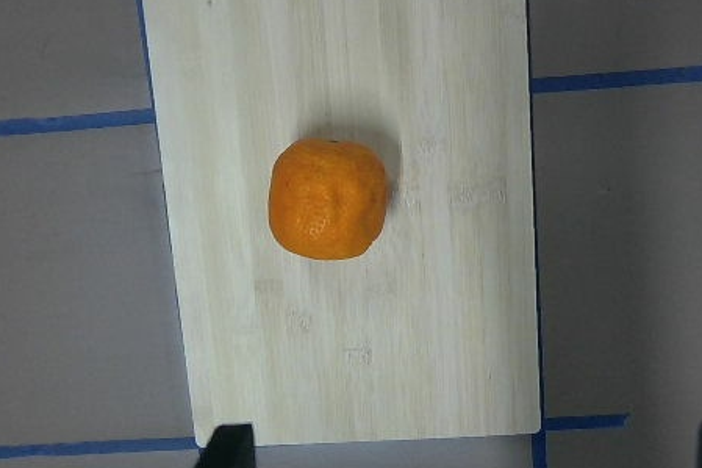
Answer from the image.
Question: What is the Euclidean distance from the gripper fingertips to the orange at pixel (327, 201)? Use cm.
Answer: 26.1 cm.

